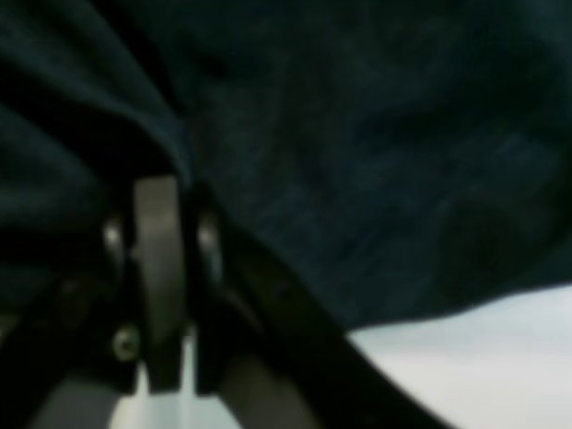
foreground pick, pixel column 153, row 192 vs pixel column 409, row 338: Pixel column 153, row 192.
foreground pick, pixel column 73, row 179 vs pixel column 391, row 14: Pixel column 73, row 179.
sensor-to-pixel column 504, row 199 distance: 14.0 cm.
